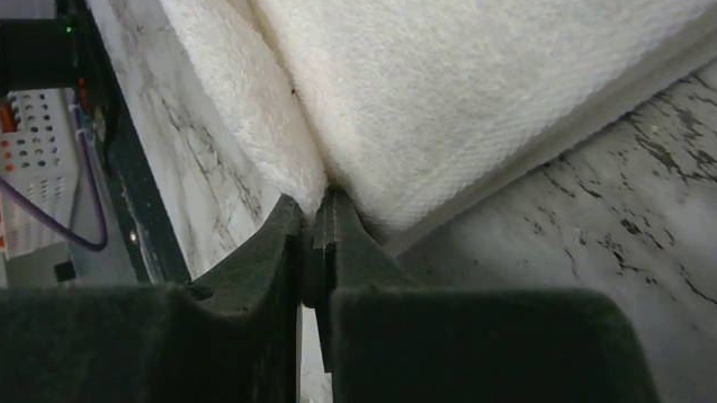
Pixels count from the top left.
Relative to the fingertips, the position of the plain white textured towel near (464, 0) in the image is higher.
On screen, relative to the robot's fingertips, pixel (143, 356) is lower.
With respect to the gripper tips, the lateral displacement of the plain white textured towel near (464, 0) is 1.3 in to the right.
